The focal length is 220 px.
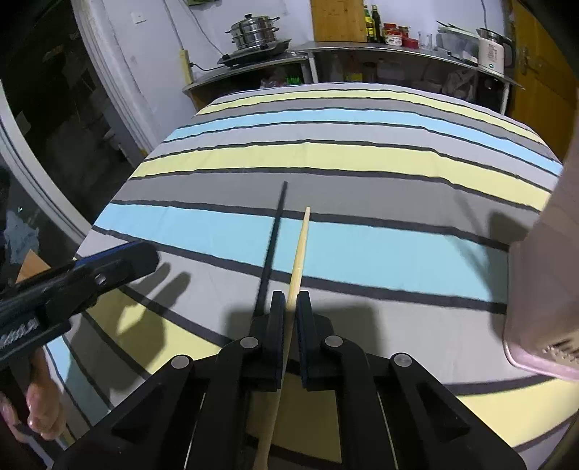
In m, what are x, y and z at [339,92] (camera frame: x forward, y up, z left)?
(0.315, 0.259, -0.089)

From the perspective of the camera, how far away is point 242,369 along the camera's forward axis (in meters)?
0.066

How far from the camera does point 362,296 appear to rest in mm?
121

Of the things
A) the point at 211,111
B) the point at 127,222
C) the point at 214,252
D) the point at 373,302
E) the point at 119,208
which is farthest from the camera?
the point at 211,111

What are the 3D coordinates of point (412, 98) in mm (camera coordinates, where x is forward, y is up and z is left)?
(268, 238, -206)

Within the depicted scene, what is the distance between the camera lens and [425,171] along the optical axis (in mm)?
164

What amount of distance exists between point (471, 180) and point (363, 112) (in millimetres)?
169

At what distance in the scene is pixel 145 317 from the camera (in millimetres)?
144

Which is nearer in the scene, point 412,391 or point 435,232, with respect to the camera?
point 412,391

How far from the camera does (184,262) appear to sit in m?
0.166

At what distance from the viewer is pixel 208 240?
0.174 m

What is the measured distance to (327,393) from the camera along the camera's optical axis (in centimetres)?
9.5

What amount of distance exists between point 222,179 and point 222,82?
1288mm

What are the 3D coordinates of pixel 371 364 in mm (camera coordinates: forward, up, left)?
(70, -46, -31)

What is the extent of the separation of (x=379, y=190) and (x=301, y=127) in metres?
0.144

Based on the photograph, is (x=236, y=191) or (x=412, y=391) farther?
(x=236, y=191)

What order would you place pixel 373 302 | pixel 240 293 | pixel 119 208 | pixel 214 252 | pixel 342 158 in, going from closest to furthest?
pixel 373 302 < pixel 240 293 < pixel 214 252 < pixel 342 158 < pixel 119 208

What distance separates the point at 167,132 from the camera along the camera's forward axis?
3.320 feet

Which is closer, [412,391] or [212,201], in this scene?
[412,391]

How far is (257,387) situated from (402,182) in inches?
6.91

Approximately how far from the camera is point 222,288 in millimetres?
146

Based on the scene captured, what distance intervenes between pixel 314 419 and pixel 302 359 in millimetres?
51

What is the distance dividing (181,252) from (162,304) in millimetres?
47
